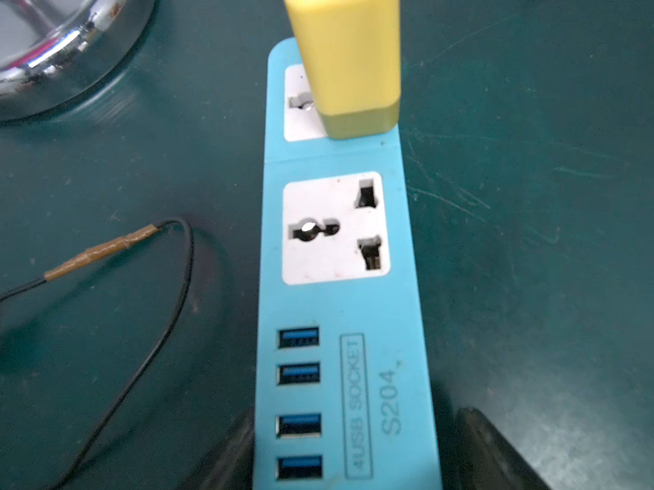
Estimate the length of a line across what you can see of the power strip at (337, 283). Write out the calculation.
Physical size ≈ 4.5 cm
Edges: (260, 283), (417, 283)
Size in pixels = 417 - 260 = 157 px
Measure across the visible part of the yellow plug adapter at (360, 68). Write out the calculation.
Physical size ≈ 2.5 cm
Edges: (305, 69), (400, 68)
Size in pixels = sqrt((400 - 305)^2 + (69 - 68)^2) = 95 px
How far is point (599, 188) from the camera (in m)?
0.117
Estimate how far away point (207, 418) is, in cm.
10.9
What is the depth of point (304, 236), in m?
0.092
